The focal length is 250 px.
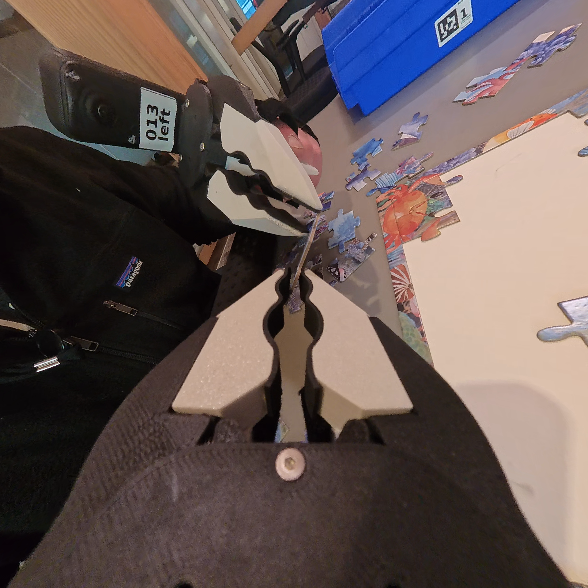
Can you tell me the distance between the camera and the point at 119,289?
29.2 cm

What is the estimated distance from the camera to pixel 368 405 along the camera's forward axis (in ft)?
0.211

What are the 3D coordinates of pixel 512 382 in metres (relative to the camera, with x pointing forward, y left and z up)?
(0.134, -0.119, -0.048)

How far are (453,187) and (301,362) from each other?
0.212m

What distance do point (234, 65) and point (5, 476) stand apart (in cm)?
509.1

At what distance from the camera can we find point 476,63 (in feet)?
0.970

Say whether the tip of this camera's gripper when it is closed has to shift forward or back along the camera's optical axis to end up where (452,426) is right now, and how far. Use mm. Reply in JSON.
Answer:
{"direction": "back", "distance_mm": 93}

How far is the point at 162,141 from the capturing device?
201 mm

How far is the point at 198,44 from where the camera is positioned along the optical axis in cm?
355.6

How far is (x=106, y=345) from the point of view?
26.6 centimetres

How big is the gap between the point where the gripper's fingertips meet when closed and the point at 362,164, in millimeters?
262

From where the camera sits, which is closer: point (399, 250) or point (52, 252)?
point (399, 250)

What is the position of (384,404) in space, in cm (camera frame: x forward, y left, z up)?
(6.5, -2.4, -2.9)

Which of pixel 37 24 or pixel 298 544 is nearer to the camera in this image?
pixel 298 544

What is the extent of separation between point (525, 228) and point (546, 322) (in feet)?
0.233

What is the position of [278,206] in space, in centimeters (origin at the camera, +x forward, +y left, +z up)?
(20.5, 1.3, 7.3)

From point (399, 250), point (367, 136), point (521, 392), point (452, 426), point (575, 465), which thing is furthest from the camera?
point (367, 136)

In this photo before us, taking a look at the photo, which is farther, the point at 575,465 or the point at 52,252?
the point at 52,252

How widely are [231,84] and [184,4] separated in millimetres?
5182

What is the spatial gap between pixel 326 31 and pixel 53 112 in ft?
1.735

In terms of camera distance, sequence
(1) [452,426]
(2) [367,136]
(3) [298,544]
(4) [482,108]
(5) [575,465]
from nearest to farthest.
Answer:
1. (3) [298,544]
2. (1) [452,426]
3. (5) [575,465]
4. (4) [482,108]
5. (2) [367,136]

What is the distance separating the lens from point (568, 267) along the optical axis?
0.145m

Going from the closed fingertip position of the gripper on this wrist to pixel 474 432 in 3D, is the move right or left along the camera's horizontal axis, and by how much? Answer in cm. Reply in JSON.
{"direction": "right", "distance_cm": 4.3}

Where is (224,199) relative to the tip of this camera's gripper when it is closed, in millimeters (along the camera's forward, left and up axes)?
(28, 51, 54)

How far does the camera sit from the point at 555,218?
16.2 cm

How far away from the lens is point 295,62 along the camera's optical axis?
1.796 m

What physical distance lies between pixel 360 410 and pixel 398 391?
0.042 feet
